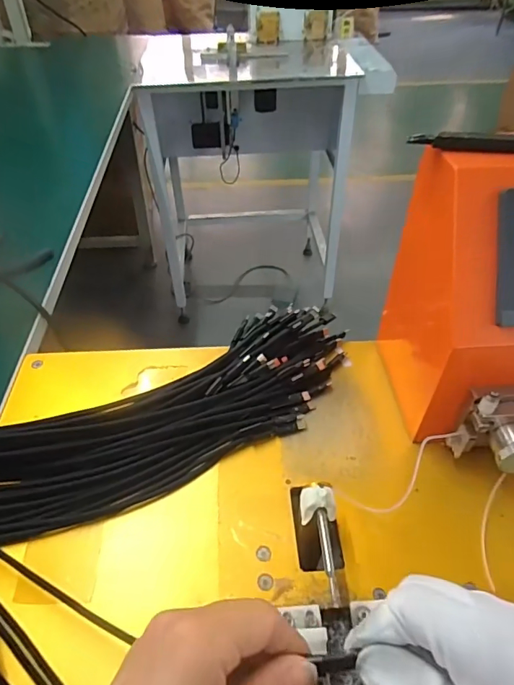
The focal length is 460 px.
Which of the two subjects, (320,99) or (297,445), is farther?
(320,99)

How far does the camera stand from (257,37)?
1214 millimetres

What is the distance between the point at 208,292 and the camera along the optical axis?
161.1cm

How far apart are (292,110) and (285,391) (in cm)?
126.7

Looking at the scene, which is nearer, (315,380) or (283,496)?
(283,496)

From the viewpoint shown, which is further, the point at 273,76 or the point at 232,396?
the point at 273,76

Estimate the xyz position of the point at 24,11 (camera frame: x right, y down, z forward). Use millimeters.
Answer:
(-610, -868, 1203)

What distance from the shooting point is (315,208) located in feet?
5.360

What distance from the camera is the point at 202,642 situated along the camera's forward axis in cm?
18.4

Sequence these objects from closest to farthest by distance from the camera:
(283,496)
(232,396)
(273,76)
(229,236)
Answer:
(283,496), (232,396), (273,76), (229,236)

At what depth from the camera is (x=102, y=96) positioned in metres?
1.498

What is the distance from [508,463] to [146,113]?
1.067 metres

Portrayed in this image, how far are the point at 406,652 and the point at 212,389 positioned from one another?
0.226 metres

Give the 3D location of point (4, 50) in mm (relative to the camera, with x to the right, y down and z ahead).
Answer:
(-673, -779, 1226)

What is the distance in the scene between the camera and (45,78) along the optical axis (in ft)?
4.377

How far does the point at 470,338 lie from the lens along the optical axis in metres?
0.297

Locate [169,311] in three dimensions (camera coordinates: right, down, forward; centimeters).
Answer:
(-29.6, -10.3, 155.0)

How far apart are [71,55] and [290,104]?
0.664 m

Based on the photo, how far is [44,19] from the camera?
1276 millimetres

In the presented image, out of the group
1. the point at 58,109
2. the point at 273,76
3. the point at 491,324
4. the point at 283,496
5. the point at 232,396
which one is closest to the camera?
the point at 491,324

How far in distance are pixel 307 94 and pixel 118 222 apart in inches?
38.67

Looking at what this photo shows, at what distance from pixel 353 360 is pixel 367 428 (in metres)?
0.075

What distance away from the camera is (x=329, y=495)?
29.1cm
